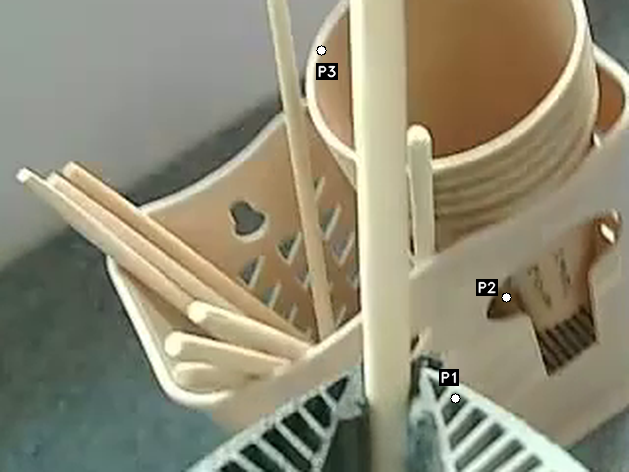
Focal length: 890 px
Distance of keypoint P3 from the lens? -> 242 mm
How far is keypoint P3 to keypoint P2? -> 92 mm
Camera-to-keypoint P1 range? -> 118 mm
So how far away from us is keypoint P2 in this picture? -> 266 mm
